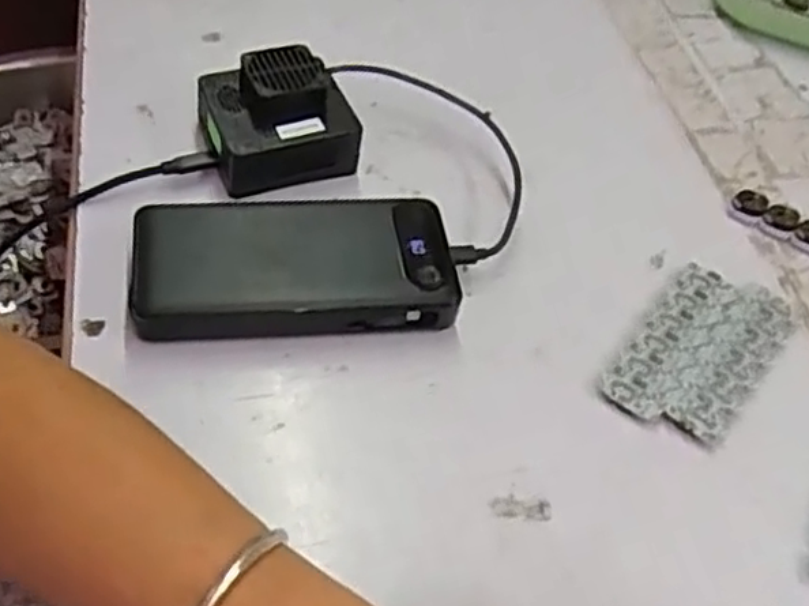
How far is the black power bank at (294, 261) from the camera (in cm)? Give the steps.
Edge pixels: (127, 285), (457, 270)
Physical size ≈ 16.4 cm
Size in the image = √((457 − 127)² + (285 − 270)²) = 330 px
Focal length ≈ 890 px
Distance = focal length × physical size / size in the image = 890 × 16.4 / 330 = 44.2 cm
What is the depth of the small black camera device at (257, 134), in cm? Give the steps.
Edge pixels: (203, 141), (353, 110)
Physical size ≈ 8.6 cm
Size in the image = √((353 − 203)² + (141 − 110)²) = 153 px
Distance = focal length × physical size / size in the image = 890 × 8.6 / 153 = 50.0 cm
